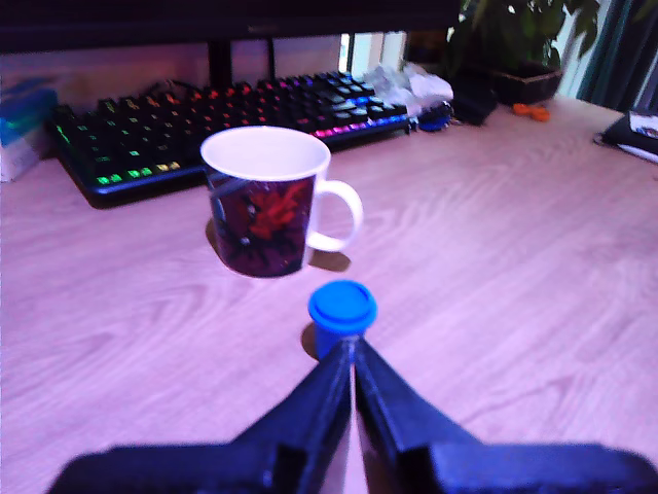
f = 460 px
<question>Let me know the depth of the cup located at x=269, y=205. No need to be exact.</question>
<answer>281mm</answer>
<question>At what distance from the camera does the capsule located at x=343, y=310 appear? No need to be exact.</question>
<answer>241mm</answer>
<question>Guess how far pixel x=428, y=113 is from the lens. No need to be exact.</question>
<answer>587mm</answer>
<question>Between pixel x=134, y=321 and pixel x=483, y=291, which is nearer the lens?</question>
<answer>pixel x=134, y=321</answer>
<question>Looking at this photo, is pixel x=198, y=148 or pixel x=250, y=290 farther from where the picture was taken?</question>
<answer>pixel x=198, y=148</answer>
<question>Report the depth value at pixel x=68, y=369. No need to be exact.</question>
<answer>245mm</answer>
